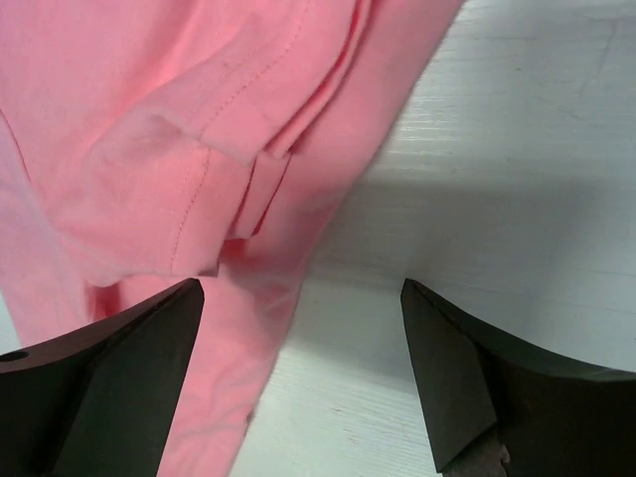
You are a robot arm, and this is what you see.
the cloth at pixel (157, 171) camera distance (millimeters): 151
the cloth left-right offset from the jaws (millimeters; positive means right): -56
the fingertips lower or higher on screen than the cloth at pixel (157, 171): lower
